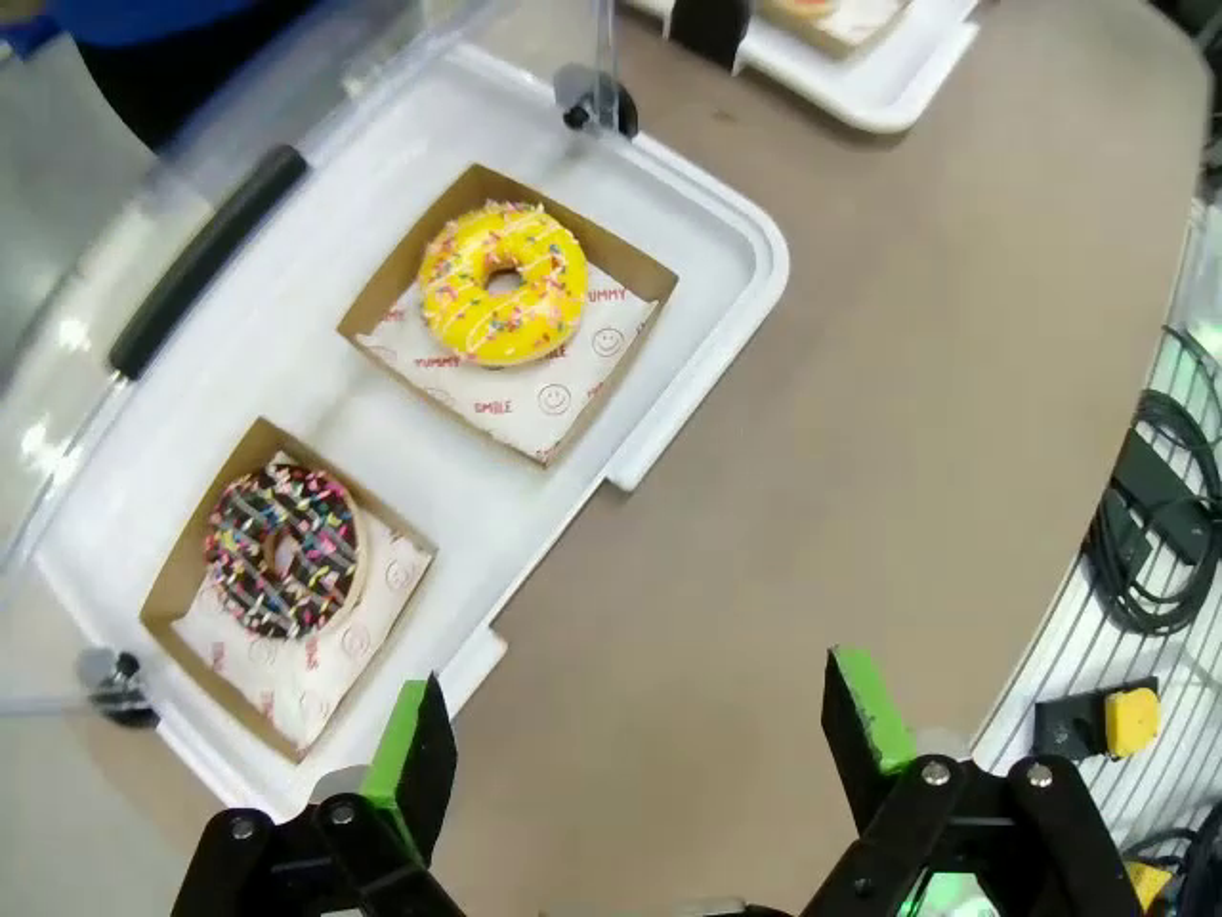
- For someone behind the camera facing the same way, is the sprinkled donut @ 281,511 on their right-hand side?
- no
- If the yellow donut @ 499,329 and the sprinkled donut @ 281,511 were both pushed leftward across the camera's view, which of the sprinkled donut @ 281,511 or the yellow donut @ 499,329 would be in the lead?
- the sprinkled donut
